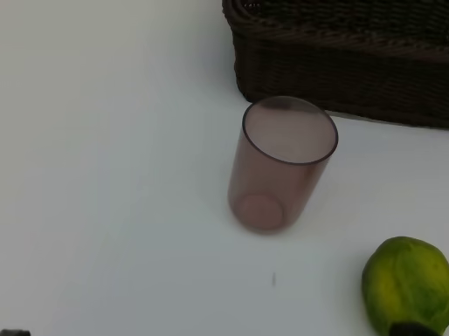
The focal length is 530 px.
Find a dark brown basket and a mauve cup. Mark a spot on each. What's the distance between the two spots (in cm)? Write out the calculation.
Dark brown basket: at (387, 60), depth ≈ 45.8 cm
Mauve cup: at (288, 140), depth ≈ 40.5 cm
Offset in the image plane ≈ 12.0 cm
Depth offset = 45.8 − 40.5 = 5.3 cm
Distance = √(offset in the image plane² + depth offset²) = √(12.0² + 5.3²) = 13.1 cm
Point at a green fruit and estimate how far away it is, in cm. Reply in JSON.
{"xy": [408, 278], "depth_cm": 36.2}
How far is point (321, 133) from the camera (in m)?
0.384
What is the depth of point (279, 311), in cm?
39.5
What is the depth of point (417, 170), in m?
0.498
